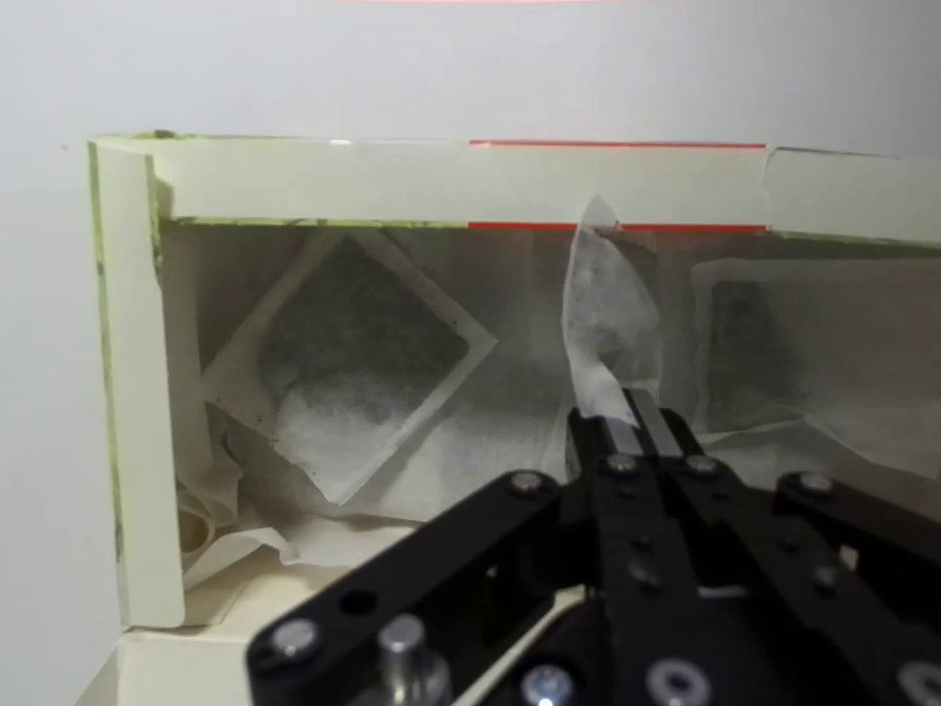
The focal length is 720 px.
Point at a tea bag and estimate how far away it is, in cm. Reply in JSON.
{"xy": [614, 314], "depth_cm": 17.4}
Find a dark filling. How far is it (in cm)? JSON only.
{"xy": [367, 338], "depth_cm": 22.2}
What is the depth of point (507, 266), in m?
0.218
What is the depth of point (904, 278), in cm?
21.2
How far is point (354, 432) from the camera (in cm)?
23.1
